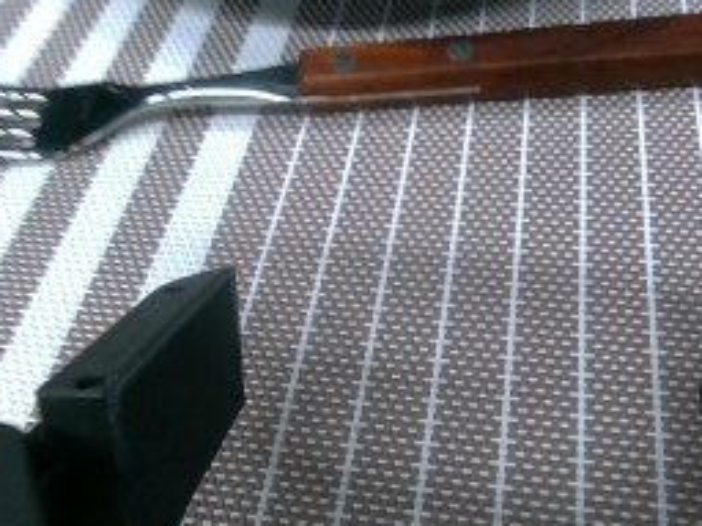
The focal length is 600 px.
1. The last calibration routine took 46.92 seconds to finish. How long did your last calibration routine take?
46.92 seconds
2. Tell me how far into the scene the wooden handle at pixel (514, 64) sits, measured from the camera. In cm, please. Roughly is fine. Spell it out.
thirteen centimetres
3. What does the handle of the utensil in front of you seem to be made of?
Brown wood
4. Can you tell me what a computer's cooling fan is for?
It moves air through the computer to keep its parts from overheating.
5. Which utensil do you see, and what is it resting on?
A fork is resting on a woven mat or cloth.
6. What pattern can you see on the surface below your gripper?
Thick and thin pale stripes
7. Any idea how far the spot at (483, 36) is from the spot at (100, 31) in cm? Roughly is fine. Spell it out.
eleven centimetres
8. What's the 3D distance the spot at (409, 36) to the wooden handle at pixel (514, 64) in cm? Roughly is fine. Spell it out.
three centimetres
